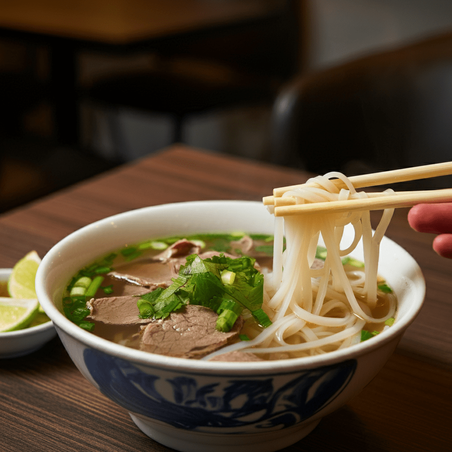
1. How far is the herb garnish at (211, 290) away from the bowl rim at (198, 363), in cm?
7.7
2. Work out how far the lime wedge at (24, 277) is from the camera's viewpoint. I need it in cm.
50.7
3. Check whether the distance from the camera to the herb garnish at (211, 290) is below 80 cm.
Yes
